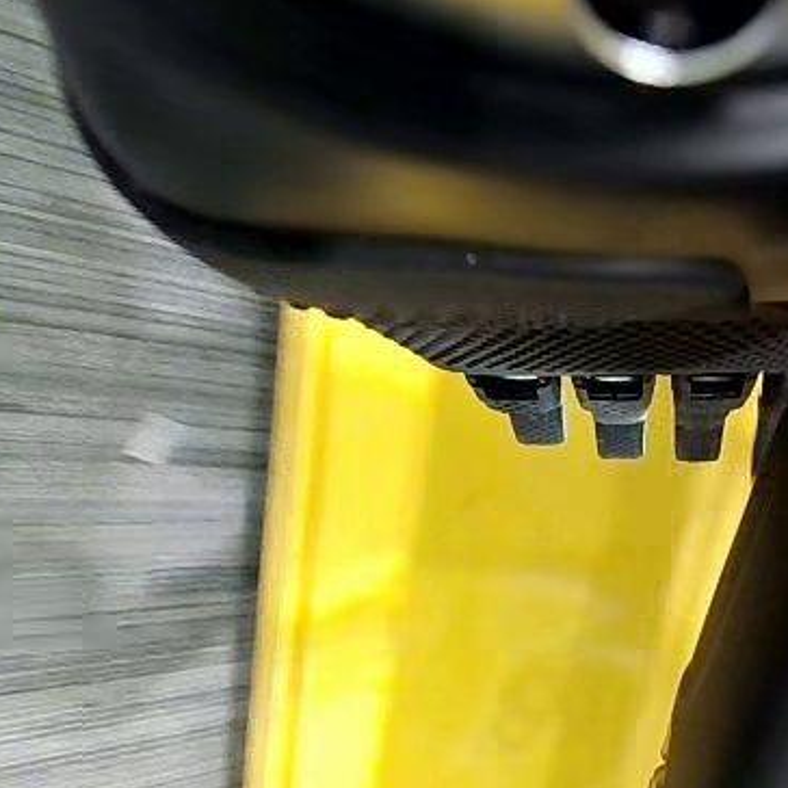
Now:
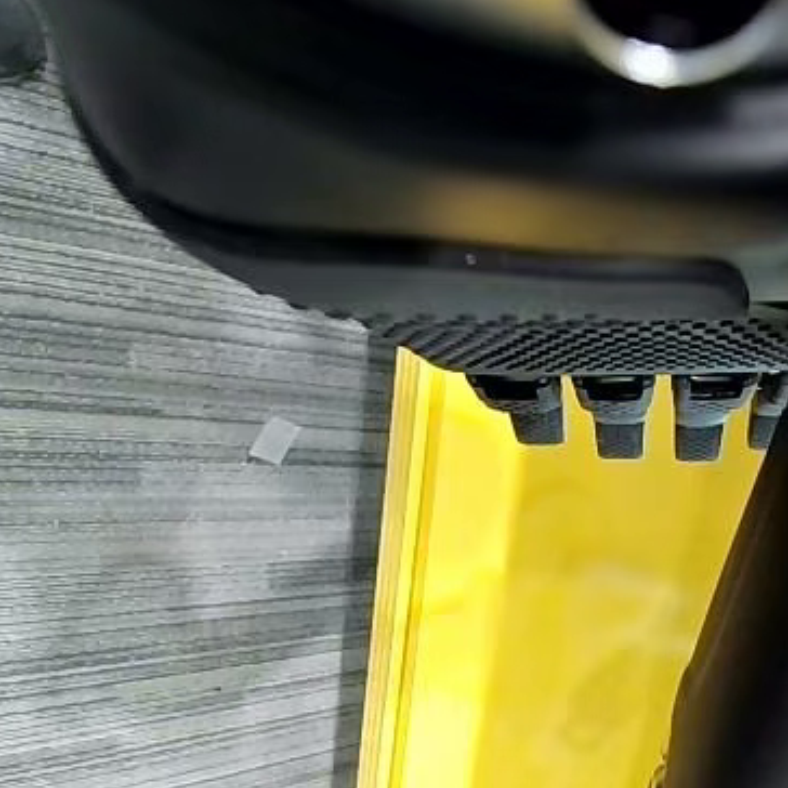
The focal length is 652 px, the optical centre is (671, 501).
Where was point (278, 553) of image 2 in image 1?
[157, 559]
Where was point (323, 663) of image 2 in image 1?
[210, 676]
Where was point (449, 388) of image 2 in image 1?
[337, 386]
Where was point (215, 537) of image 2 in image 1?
[86, 542]
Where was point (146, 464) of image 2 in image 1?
[6, 463]
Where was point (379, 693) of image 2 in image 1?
[267, 707]
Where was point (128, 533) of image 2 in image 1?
out of view
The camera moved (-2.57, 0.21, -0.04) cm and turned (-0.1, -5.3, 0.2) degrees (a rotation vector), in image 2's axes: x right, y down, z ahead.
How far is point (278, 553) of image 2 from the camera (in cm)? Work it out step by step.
Same point in image 1: (157, 559)
Lens distortion: small
With the camera's turn undone = (157, 559) rotated by (0.1, 5.3, -0.2) degrees = (249, 556)
Parallax in x = 249 − 278 = -29 px
Pixels from centre = 249 − 671 = -422 px
Depth = (focal length × move right − pixels from centre × move ahead) ÷ parallax = (652 × (-2.57) − (-422) × (-0.04)) ÷ (-29) = (-1675.64 − 16.88) ÷ (-29) = -1692.52 ÷ (-29) = 58.4 cm
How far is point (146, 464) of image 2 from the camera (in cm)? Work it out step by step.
Same point in image 1: (6, 463)
Lens distortion: too large to triangulate
Depth by eye ≈ 51.5 cm
